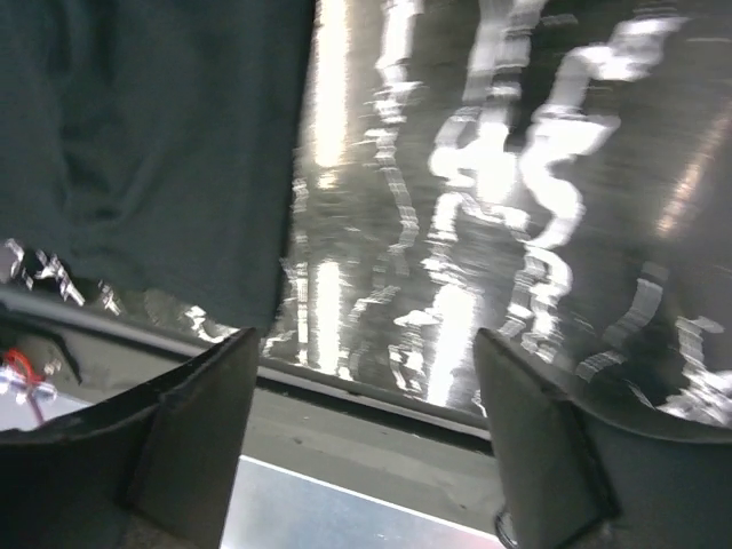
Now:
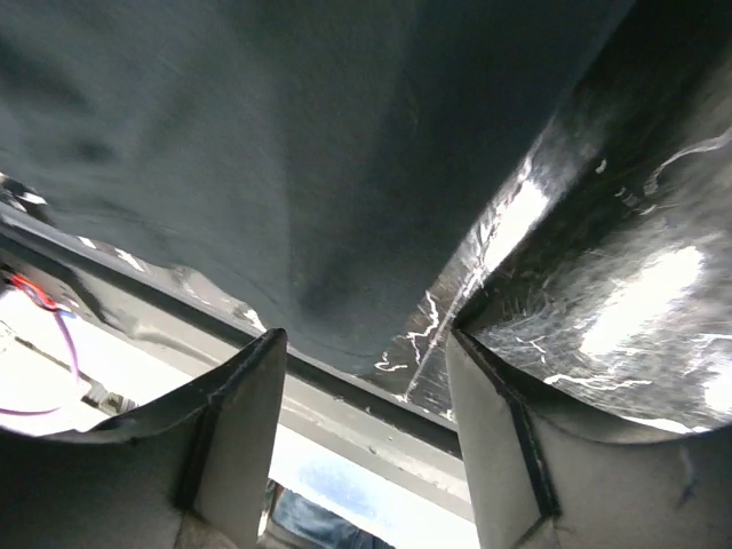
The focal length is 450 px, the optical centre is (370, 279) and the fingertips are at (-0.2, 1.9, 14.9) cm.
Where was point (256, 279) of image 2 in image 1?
[198, 279]
